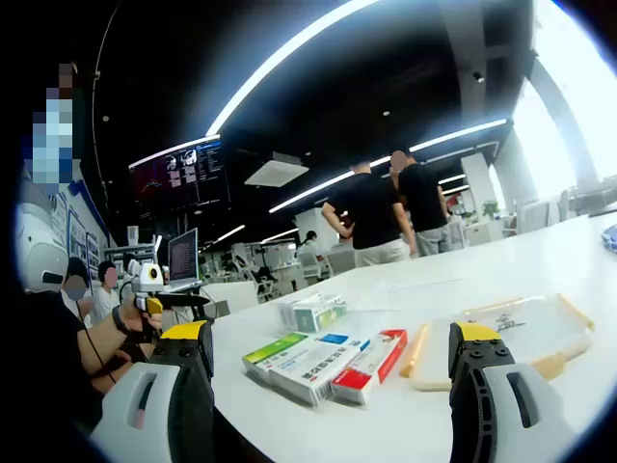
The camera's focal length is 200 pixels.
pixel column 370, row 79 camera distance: 200.0 cm.
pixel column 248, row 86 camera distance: 145.2 cm.
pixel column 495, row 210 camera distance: 275.8 cm.
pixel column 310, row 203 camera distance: 519.7 cm.
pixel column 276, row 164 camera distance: 324.2 cm.
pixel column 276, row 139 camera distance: 290.0 cm.
